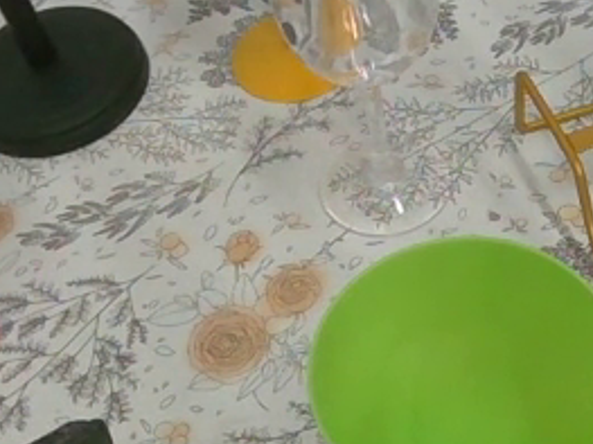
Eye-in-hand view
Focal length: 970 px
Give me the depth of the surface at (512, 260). 27.1 cm
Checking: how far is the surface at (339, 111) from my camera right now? 54.4 cm
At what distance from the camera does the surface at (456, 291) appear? 28.3 cm
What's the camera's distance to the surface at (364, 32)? 38.2 cm
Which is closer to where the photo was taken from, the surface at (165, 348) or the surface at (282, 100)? the surface at (165, 348)
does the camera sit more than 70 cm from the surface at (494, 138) no
